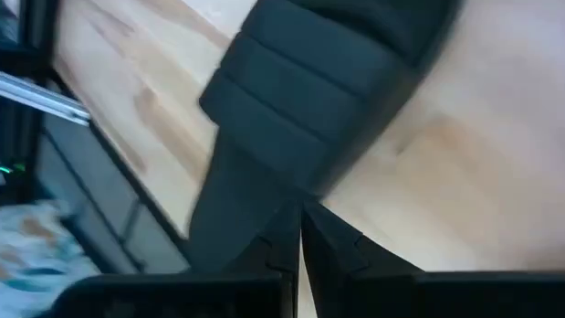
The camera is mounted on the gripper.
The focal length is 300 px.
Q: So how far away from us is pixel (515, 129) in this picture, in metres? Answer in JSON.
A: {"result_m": 0.144}
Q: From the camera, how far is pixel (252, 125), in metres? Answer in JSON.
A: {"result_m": 0.151}
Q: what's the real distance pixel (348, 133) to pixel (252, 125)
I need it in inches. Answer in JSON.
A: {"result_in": 1.9}
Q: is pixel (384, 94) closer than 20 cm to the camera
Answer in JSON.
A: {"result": true}
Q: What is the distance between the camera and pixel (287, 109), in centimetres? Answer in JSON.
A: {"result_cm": 14.3}
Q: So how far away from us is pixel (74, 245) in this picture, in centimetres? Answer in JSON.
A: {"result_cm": 211.2}
